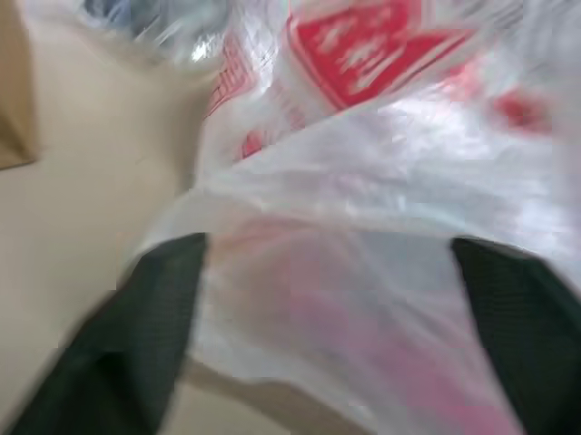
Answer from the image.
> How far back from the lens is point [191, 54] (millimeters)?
279 millimeters
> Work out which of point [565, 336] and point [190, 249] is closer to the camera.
point [565, 336]
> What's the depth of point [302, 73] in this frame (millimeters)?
178 millimeters
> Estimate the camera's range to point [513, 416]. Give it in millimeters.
69 millimeters
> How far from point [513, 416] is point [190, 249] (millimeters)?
76 millimeters
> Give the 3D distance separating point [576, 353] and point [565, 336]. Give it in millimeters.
3 millimeters
